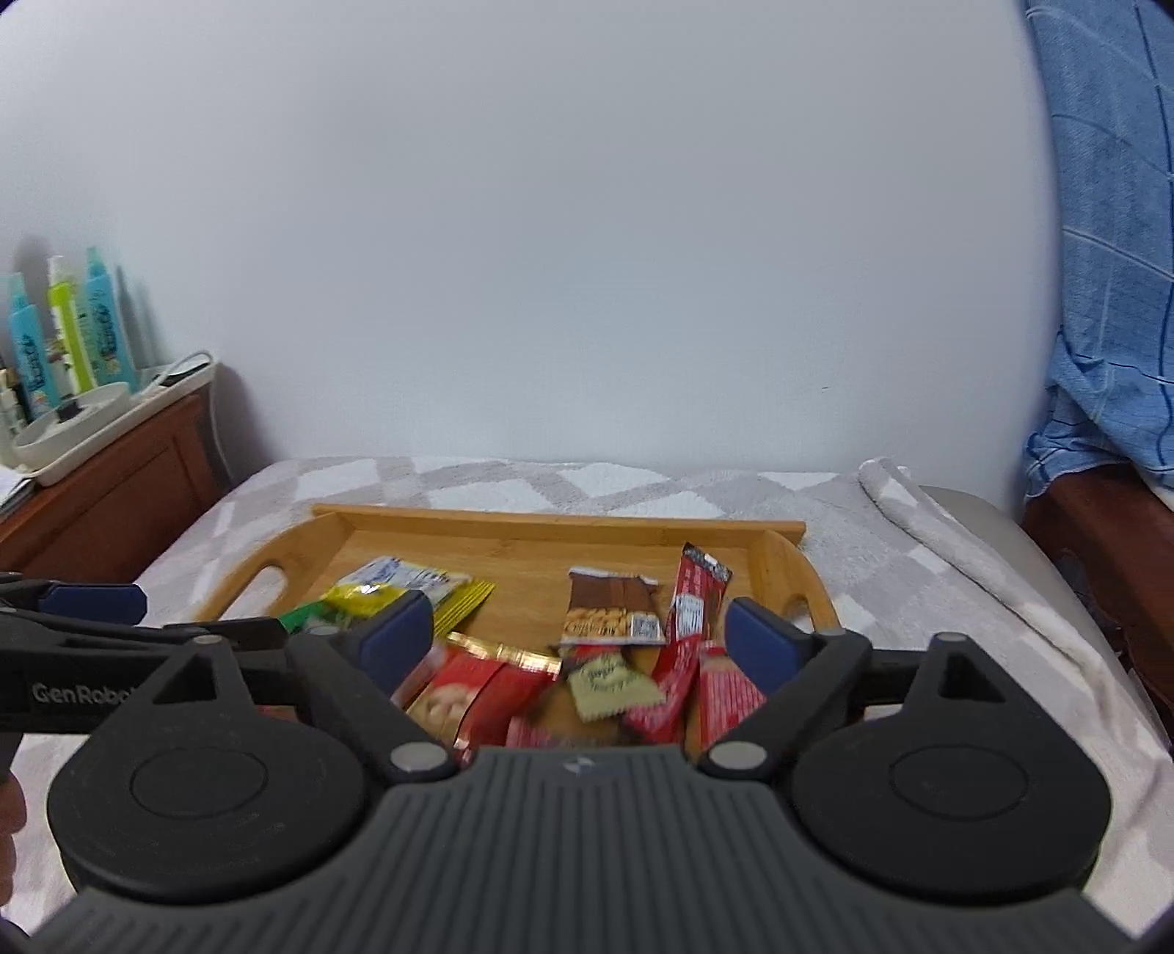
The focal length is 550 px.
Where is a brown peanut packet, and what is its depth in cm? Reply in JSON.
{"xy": [613, 610], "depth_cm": 29.6}
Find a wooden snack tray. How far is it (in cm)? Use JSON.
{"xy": [523, 555], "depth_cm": 37.7}
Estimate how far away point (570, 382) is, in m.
0.541
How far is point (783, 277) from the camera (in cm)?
45.8
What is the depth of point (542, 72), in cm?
39.7
